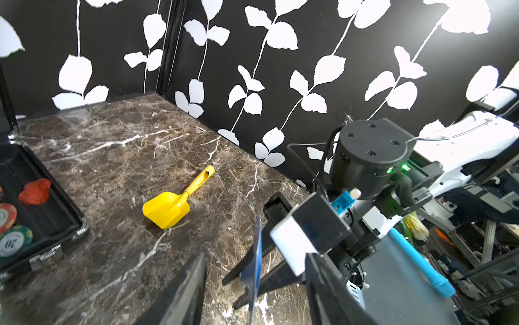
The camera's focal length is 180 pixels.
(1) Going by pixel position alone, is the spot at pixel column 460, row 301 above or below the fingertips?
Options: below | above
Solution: below
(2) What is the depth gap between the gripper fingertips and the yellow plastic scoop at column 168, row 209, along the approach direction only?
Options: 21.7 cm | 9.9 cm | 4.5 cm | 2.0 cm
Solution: 21.7 cm
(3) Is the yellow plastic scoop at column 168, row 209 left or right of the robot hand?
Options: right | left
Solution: left
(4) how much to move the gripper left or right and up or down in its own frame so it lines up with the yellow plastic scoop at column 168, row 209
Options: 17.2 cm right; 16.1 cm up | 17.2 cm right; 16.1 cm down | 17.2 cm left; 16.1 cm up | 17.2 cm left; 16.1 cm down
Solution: 17.2 cm left; 16.1 cm down
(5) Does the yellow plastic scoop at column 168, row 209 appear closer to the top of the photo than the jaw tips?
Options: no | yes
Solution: yes
